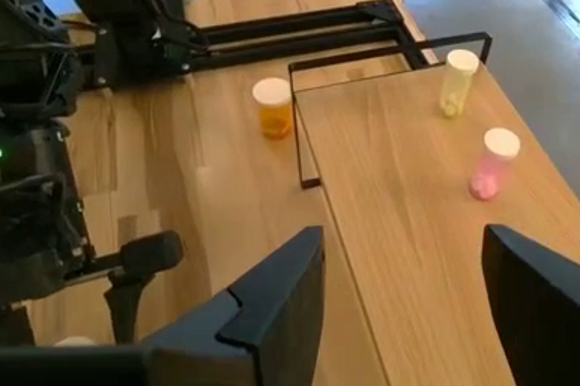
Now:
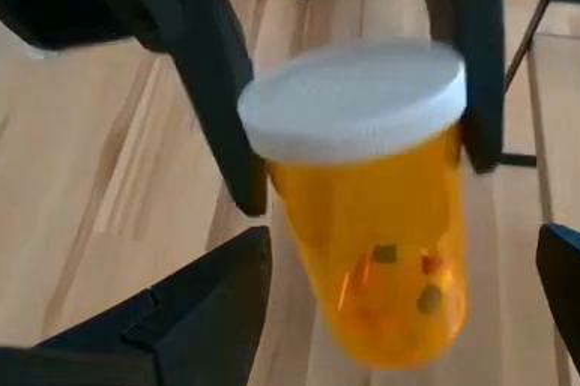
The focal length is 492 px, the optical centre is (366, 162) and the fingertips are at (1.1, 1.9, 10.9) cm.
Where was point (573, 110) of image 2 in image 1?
[327, 132]
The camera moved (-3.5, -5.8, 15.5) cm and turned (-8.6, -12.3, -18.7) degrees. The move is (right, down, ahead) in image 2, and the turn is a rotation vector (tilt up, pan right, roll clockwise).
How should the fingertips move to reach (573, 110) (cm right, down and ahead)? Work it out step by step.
Match in image 1: (327, 132)
Lens distortion: small
Without the rotation = (327, 132) rotated by (8.6, 12.3, 18.7) degrees = (456, 63)
Shift in x = 456 - 573 = -117 px
Pixels from centre = 456 - 366 = 90 px
Depth = (focal length * move right - pixels from centre * move ahead) / shift = (492 * (-3.5) - 90 * 15.5) / (-117) = (-1722 - 1395) / (-117) = -3117 / (-117) = 26.6 cm
Right of the camera = (x - centre x) * depth / focal length = (573 - 366) * 26.6 / 492 = 11.2 cm
Down from the camera = (y - centre y) * depth / focal length = (110 - 162) * 26.6 / 492 = -2.8 cm
From the fingertips = (right, down, depth) - fingertips = (11.2, -2.8, 26.6) - (1.1, 1.9, 10.9) = (10.1, -4.7, 15.7) cm
Would closing now pinch that exact spot? no
